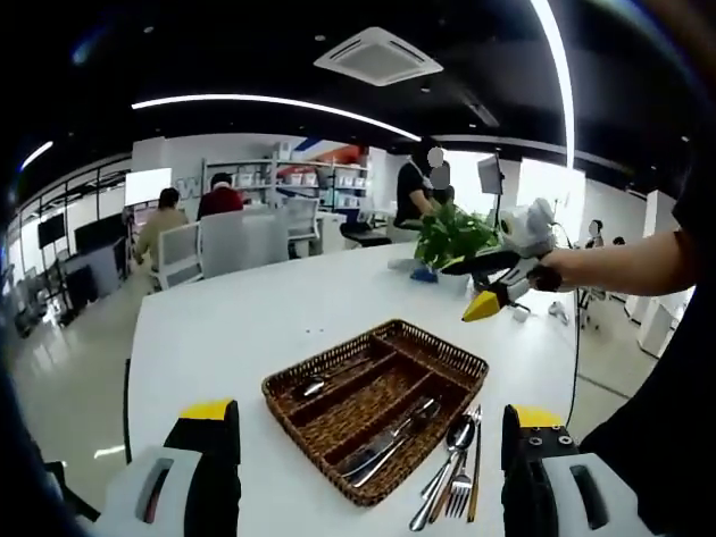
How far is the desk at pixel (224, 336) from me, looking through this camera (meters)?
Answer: Depth: 0.519m.
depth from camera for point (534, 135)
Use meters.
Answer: Estimated at 3.088m.
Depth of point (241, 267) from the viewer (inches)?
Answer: It's 43.0in away.
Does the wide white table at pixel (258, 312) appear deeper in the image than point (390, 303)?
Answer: no
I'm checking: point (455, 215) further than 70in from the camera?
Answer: no
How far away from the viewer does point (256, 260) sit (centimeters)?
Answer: Roughly 113.8cm from the viewpoint.
